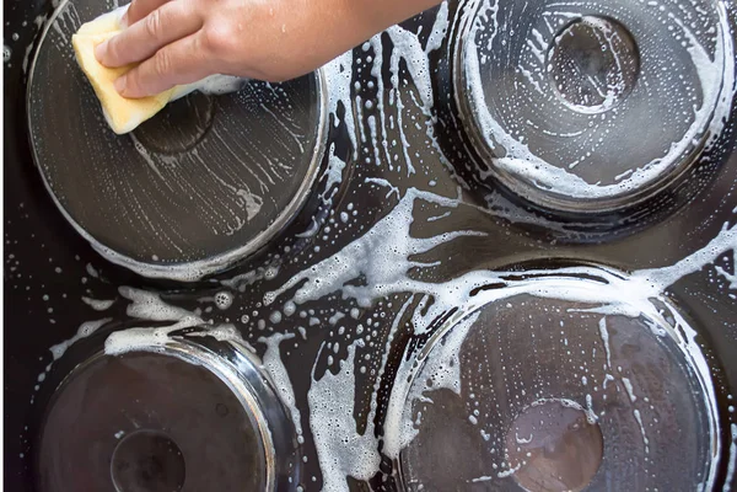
**Question:** Estimate the distance between the camera and the burner center hole located at (592,64). Report lengths in meters.
**Answer:** approx. 0.567 metres

**Question:** Give me the depth of the stove burner cap located at (557,400). Report lengths in meters.
**Answer:** approx. 0.561 metres

**Question:** What's the camera depth reading for the yellow sponge located at (107,76)? Report lengths in meters.
**Answer:** approx. 0.539 metres

